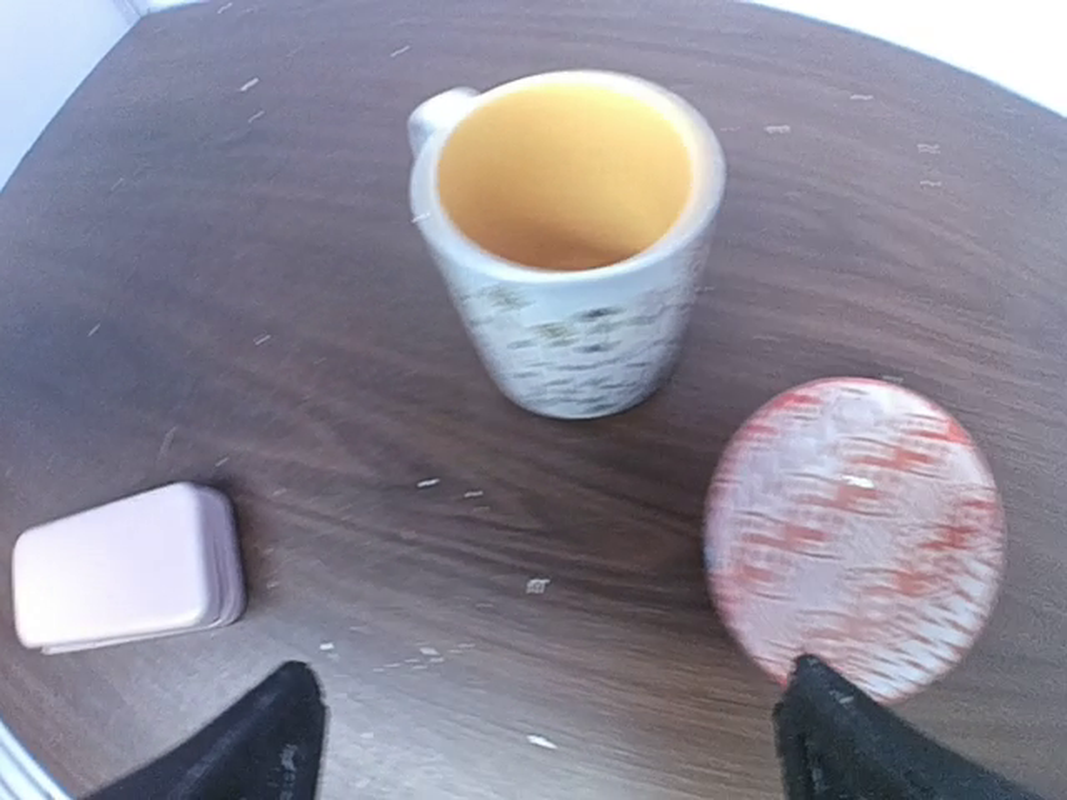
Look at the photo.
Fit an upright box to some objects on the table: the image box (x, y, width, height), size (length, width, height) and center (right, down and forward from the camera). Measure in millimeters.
- white mug: [408, 72, 317, 346]; [113, 89, 119]; [5, -51, 213] mm

